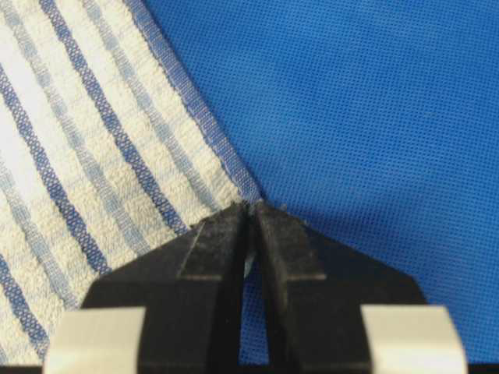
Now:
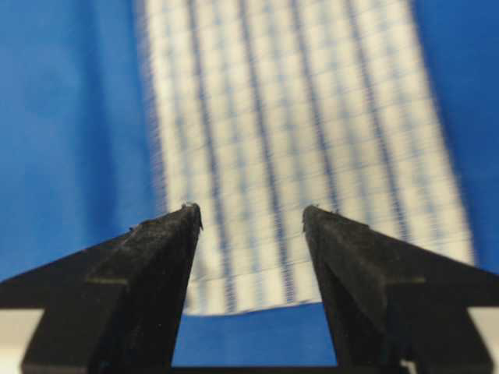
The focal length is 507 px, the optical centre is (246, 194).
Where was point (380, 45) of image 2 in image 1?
out of view
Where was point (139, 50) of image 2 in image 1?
out of view
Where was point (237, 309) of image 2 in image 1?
out of view
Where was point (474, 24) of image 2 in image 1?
out of view
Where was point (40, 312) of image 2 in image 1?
on the gripper
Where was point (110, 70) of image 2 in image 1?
out of view
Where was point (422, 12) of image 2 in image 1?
out of view
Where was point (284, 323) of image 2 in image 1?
out of view
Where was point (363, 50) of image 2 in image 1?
out of view
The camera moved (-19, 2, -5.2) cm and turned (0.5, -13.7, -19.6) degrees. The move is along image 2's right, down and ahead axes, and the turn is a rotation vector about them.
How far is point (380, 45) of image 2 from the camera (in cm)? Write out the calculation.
Same point in image 1: out of view, so can't triangulate
Depth ≈ 24.2 cm
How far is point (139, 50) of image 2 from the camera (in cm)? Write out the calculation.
Same point in image 1: out of view, so can't triangulate
Depth ≈ 26.0 cm
